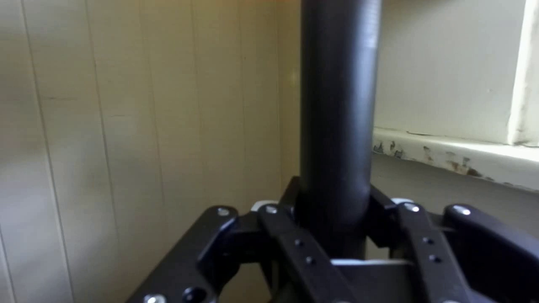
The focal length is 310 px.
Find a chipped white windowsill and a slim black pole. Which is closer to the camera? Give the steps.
Chipped white windowsill: at (500, 163), depth ≈ 17.2 cm
Slim black pole: at (339, 21), depth ≈ 11.3 cm
Compare the depths: 11.3 < 17.2
Closer: slim black pole
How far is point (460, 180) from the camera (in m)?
0.218
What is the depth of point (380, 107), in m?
0.292
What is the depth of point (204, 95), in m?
0.545
